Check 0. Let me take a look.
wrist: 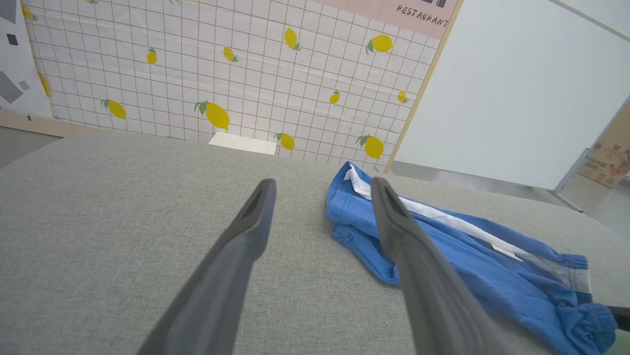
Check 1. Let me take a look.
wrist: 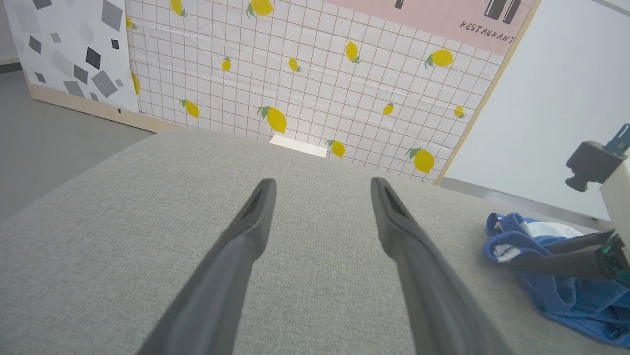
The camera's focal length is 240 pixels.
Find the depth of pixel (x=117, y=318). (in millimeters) 161
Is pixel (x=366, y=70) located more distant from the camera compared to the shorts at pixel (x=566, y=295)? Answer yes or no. yes
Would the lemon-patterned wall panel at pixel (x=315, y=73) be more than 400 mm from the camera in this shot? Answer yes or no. yes
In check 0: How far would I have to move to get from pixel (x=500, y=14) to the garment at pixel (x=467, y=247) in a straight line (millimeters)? 995
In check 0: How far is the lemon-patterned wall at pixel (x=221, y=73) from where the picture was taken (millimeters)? 769
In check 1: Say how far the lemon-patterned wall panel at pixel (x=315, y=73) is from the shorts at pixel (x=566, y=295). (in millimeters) 786
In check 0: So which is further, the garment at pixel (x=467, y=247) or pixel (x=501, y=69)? pixel (x=501, y=69)
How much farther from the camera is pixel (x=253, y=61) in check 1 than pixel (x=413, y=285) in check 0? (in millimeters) 759
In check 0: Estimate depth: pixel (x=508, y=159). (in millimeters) 1172
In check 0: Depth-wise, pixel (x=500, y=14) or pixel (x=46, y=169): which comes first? pixel (x=46, y=169)
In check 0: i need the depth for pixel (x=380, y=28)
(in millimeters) 726
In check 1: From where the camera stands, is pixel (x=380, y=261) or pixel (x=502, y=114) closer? pixel (x=380, y=261)
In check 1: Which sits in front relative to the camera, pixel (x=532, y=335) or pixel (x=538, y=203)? pixel (x=532, y=335)
